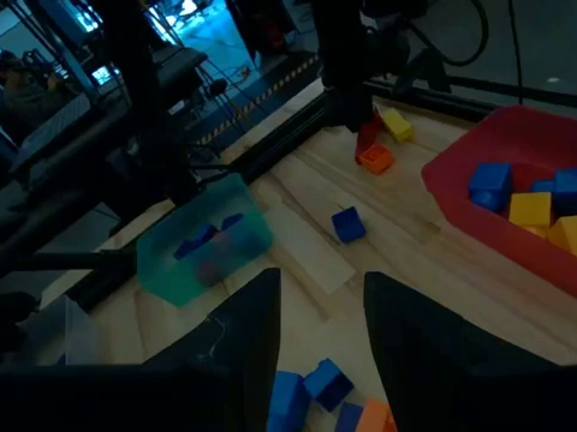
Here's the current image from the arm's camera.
The picture puts the red bin @ (522, 136) at a depth of 40.1 centimetres.
Width-wise, the blue cube @ (327, 383) comes in at 3.4 centimetres.
Of the orange cube @ (378, 156) and the blue cube @ (327, 383), the camera is farther from the orange cube.
